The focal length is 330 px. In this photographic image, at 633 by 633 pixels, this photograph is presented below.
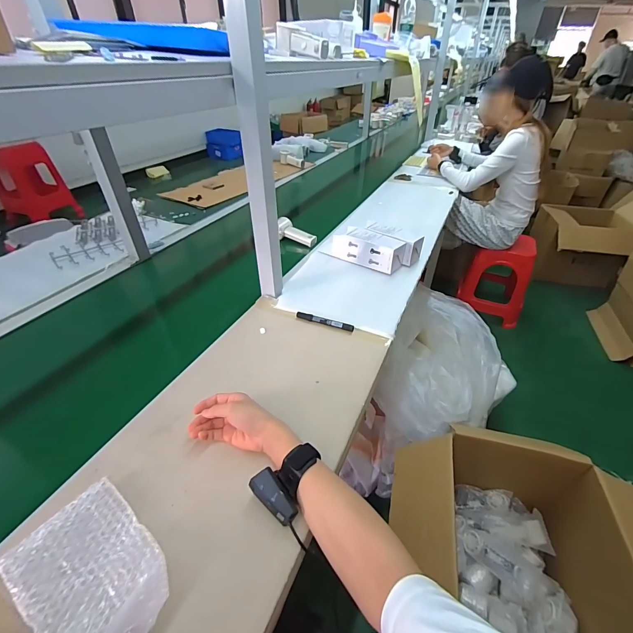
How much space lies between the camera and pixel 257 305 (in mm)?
786

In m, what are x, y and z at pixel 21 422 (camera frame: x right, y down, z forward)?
(-0.519, 0.188, 0.615)

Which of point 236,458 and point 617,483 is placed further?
point 617,483

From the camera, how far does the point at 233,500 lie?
0.45 m

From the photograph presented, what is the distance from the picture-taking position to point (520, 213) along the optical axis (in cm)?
151.4

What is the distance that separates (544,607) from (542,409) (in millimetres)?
772

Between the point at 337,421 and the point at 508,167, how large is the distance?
137.8 cm

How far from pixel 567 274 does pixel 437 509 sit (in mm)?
1989

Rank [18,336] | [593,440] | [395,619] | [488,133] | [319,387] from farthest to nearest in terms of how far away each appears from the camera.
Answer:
[488,133] → [593,440] → [18,336] → [319,387] → [395,619]

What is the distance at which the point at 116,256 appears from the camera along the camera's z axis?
3.155ft

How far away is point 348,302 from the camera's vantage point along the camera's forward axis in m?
0.78

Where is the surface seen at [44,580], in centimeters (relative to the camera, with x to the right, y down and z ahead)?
(-30.5, 29.9, 38.7)

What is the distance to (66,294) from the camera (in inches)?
32.99

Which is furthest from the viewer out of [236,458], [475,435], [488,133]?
[488,133]

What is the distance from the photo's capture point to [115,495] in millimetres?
453

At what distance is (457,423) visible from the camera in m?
1.03

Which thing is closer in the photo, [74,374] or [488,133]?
[74,374]

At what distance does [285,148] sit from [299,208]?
30.0 centimetres

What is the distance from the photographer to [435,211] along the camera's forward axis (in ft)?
3.98

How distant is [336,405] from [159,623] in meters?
0.34

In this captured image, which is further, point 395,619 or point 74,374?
point 74,374

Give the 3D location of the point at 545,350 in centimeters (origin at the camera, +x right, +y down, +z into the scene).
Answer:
(121.6, 18.2, 166.5)

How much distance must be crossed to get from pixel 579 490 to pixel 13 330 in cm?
139.1
